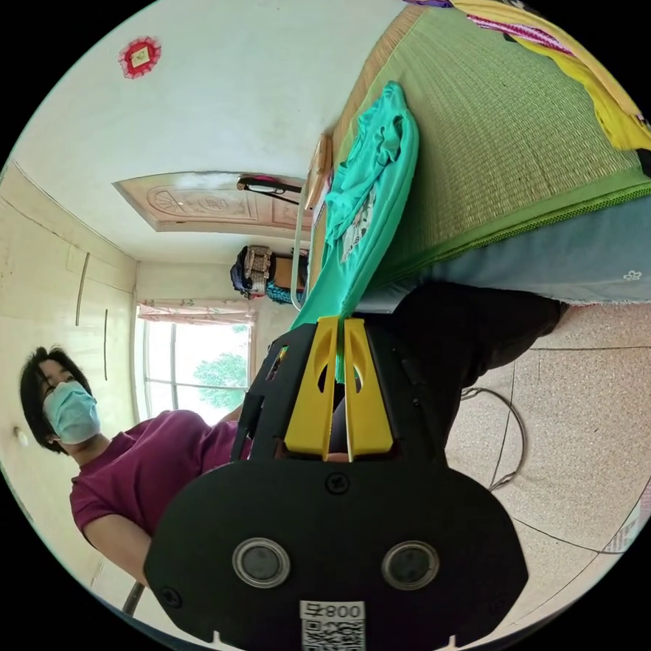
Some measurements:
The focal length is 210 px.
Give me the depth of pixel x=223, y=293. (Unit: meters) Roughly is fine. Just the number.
2.7

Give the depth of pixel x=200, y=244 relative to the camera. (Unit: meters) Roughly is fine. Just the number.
2.1

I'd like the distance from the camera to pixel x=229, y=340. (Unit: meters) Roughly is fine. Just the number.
2.9

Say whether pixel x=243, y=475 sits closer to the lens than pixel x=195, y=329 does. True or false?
True

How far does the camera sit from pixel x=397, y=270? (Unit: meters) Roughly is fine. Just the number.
0.3

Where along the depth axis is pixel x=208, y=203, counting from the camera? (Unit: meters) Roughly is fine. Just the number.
1.5

